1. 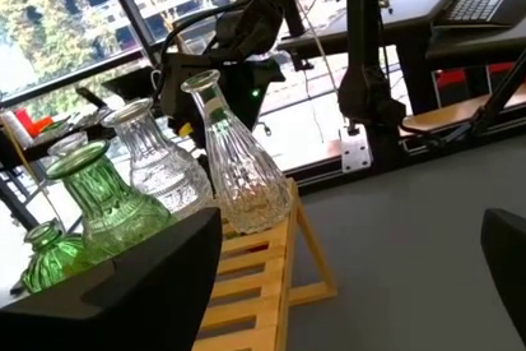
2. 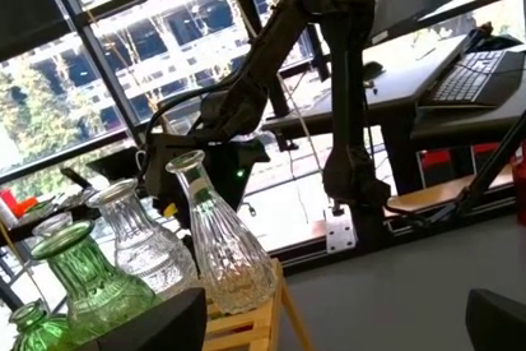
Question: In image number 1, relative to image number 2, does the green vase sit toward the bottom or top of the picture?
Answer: top

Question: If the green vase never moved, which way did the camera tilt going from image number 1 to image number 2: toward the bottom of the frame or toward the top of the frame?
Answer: toward the top of the frame

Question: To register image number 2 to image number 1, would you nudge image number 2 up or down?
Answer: up

